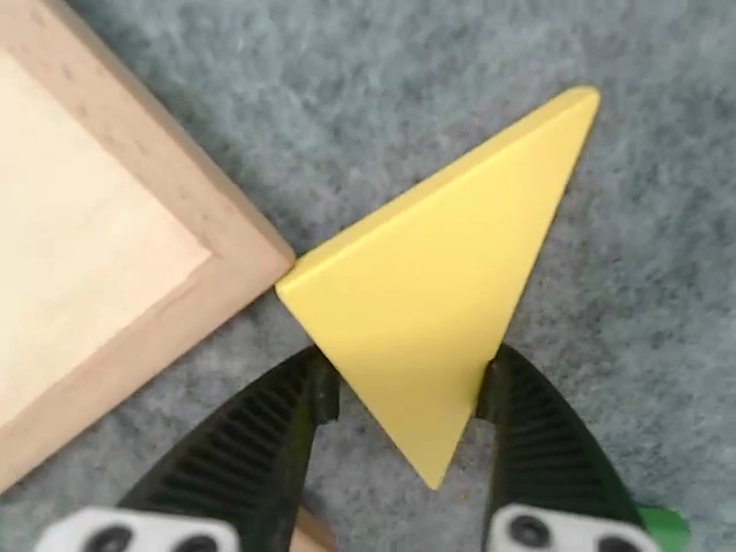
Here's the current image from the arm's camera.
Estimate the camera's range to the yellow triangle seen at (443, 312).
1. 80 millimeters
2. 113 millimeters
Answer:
2
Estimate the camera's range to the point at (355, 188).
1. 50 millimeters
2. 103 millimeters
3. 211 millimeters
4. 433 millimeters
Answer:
2
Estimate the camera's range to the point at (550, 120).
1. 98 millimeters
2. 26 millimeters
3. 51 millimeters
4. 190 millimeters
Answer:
1
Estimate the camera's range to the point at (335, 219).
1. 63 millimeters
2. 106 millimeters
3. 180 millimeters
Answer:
2
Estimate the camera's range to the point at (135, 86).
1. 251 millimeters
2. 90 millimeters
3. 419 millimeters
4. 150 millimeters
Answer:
2
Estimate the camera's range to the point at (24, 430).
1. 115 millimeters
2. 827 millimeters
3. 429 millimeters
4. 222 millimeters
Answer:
1
